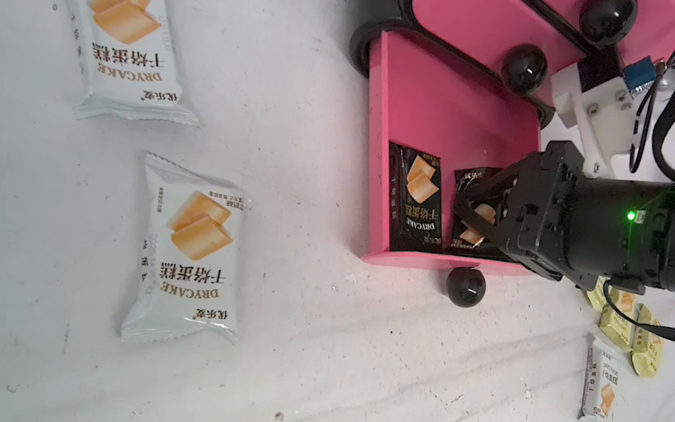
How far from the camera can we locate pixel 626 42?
0.248 meters

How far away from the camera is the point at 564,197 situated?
21.6 cm

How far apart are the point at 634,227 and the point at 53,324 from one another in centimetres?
27.5

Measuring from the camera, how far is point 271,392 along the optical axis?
23.8 centimetres

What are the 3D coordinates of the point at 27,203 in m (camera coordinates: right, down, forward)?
(-0.136, -0.001, 0.207)

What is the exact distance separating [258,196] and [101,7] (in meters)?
0.113

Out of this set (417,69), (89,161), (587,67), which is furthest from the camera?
(417,69)

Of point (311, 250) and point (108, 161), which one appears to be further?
point (311, 250)

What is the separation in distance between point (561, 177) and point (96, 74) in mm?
241

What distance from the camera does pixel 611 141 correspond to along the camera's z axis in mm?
249

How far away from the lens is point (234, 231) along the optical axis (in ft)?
0.781

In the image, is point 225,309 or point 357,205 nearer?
point 225,309

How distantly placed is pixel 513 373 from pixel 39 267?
34.1cm

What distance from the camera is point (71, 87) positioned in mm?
228

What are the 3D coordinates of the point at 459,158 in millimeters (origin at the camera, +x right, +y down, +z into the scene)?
(95, -37, 315)

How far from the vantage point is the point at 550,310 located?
1.277ft

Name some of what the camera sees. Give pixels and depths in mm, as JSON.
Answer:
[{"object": "black cookie packet", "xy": [470, 196], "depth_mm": 277}, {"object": "pink drawer", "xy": [429, 107], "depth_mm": 308}]

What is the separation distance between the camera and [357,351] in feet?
0.889
